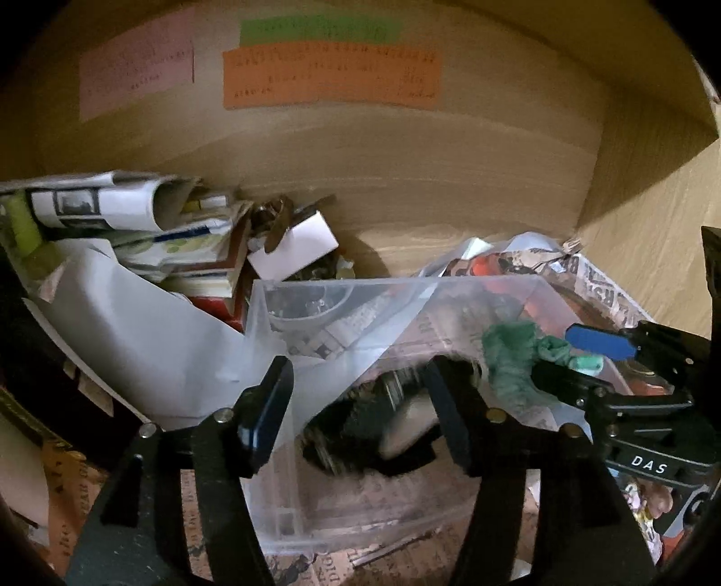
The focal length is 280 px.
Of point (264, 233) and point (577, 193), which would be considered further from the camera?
point (577, 193)

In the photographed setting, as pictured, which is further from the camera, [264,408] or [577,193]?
[577,193]

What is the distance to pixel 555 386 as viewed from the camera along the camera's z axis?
124 mm

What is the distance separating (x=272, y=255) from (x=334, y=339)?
3.53 inches

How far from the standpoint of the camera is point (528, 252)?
39.3 centimetres

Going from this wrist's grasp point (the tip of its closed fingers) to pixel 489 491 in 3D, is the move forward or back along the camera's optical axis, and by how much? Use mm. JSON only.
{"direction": "back", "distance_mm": 83}

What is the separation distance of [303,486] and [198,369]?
112mm

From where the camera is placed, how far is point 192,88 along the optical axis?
0.549ft

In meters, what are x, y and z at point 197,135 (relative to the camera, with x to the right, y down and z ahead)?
(-0.156, -0.148, 0.199)

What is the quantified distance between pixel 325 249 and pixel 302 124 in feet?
0.41

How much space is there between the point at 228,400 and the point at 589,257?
54.7 cm

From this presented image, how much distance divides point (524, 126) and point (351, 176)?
0.23 meters

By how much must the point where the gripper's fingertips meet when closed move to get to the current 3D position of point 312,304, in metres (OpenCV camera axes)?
(-0.037, -0.024, 0.083)

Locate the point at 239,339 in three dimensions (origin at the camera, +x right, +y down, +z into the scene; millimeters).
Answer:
(-98, 40, 208)

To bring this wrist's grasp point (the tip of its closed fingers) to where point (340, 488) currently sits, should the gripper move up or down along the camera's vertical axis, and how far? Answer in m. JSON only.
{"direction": "down", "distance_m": 0.096}

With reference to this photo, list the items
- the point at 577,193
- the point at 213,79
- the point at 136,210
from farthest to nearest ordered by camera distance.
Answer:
the point at 577,193 > the point at 213,79 > the point at 136,210

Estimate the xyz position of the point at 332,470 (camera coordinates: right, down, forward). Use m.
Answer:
(-0.019, 0.122, 0.159)

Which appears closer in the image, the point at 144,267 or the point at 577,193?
the point at 144,267

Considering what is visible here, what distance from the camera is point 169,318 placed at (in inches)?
6.17

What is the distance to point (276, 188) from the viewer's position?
0.26m

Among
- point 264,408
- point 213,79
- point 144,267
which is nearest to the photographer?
point 264,408

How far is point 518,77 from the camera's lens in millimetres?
211

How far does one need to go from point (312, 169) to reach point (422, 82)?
0.15 meters

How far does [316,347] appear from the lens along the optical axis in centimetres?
23.5

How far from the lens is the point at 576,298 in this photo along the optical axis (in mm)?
320

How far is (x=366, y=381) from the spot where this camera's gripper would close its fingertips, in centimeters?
9.5

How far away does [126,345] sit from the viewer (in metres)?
0.13
